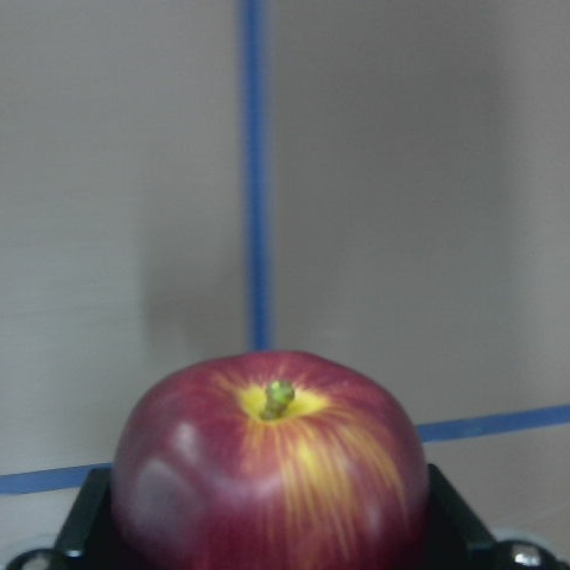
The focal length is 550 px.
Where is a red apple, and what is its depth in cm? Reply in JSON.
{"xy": [315, 483], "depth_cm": 12.2}
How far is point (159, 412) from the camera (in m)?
0.146
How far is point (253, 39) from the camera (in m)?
0.250
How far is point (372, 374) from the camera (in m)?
0.275
